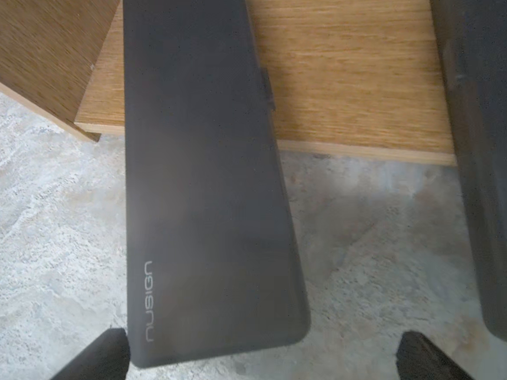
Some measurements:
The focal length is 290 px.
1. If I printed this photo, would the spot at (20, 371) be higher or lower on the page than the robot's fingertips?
lower
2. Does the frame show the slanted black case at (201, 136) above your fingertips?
yes
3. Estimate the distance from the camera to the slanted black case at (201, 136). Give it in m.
0.132 m
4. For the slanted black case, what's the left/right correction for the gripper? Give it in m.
left by 0.034 m
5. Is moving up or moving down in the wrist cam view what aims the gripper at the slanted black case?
up
